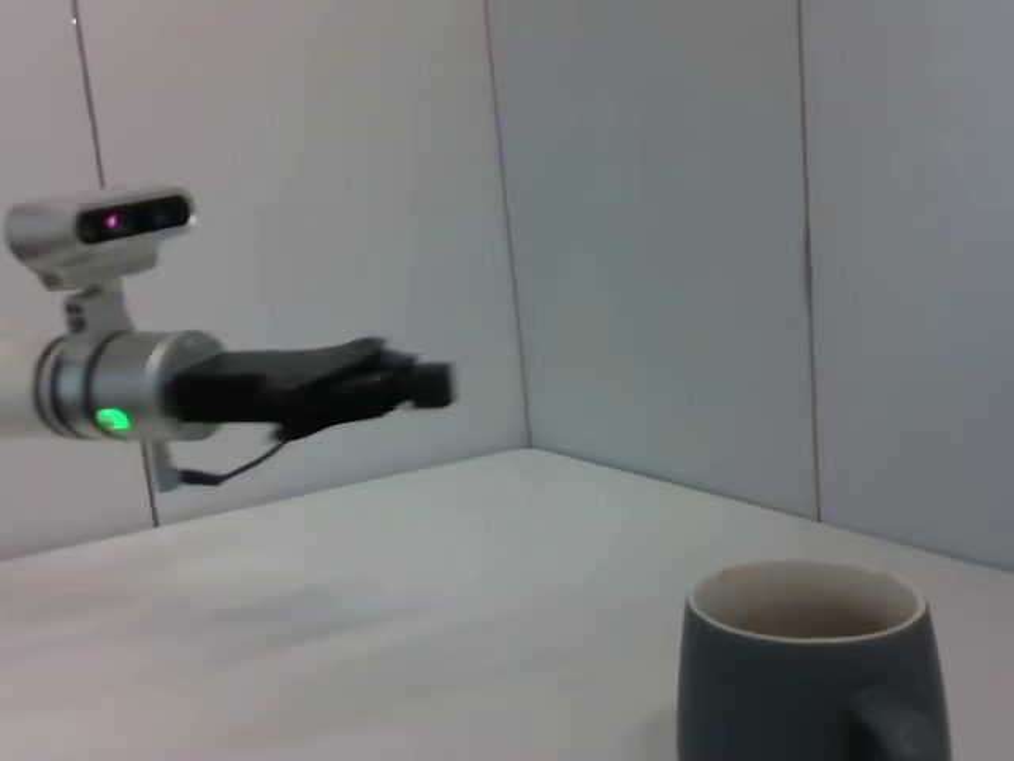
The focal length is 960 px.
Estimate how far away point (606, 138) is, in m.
0.824
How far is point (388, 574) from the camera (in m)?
0.658
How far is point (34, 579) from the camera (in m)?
0.715
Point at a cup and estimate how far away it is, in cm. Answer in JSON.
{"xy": [811, 661], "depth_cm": 29.4}
